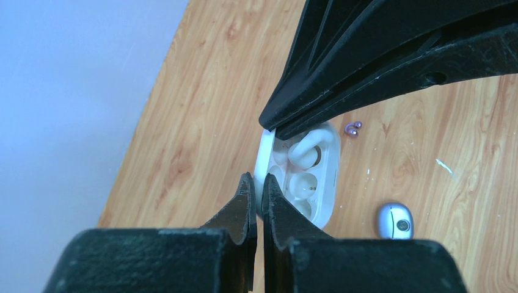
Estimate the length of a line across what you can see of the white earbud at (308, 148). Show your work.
Real size ~ 2.6 cm
Edges: (293, 164), (327, 130)
Size in the image = sqrt((327 - 293)**2 + (164 - 130)**2) = 48 px
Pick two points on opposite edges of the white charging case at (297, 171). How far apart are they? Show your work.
Real size ~ 4.6 cm
Edges: (255, 165), (337, 177)
Size in the image = sqrt((337 - 255)**2 + (177 - 165)**2) = 83 px
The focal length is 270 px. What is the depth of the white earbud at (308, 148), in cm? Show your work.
Distance from the camera = focal length * real size / size in the image = 270 * 2.6 / 48 = 14.6 cm
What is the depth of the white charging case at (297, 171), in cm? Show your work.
Distance from the camera = focal length * real size / size in the image = 270 * 4.6 / 83 = 15.0 cm
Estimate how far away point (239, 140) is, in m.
0.50
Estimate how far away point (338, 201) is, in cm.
42.2
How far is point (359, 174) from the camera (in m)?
0.42
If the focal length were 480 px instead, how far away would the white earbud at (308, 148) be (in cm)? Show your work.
Distance from the camera = focal length * real size / size in the image = 480 * 2.6 / 48 = 26.0 cm
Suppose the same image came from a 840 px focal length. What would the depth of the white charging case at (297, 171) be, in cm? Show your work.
Distance from the camera = focal length * real size / size in the image = 840 * 4.6 / 83 = 46.6 cm
